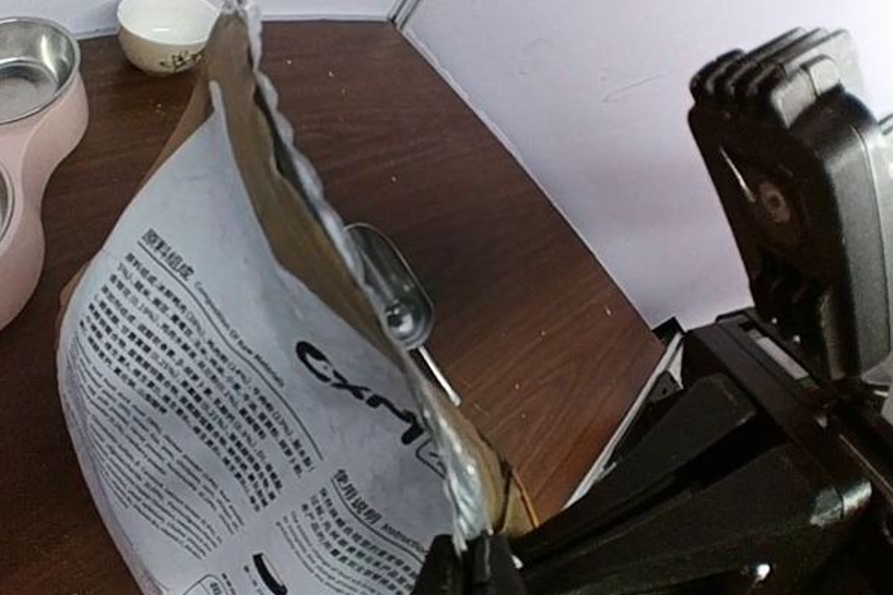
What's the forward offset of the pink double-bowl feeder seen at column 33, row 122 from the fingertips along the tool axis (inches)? 9.9 in
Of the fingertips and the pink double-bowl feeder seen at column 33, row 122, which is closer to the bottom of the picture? the fingertips
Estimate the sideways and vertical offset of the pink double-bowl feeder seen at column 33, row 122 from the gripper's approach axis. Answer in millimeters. 345 mm to the left; 94 mm up
